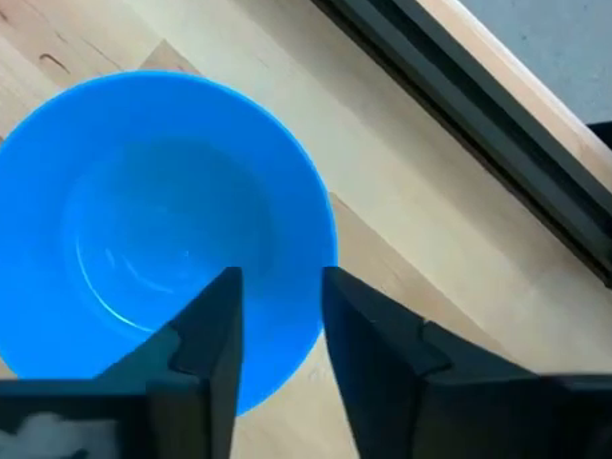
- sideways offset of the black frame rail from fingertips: 3.8 cm right.
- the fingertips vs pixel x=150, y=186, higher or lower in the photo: Lower.
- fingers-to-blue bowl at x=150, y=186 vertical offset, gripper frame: 0.5 cm up.
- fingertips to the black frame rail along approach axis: 9.2 cm.
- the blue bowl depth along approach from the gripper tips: 7.6 cm.
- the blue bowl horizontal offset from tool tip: 5.2 cm left.
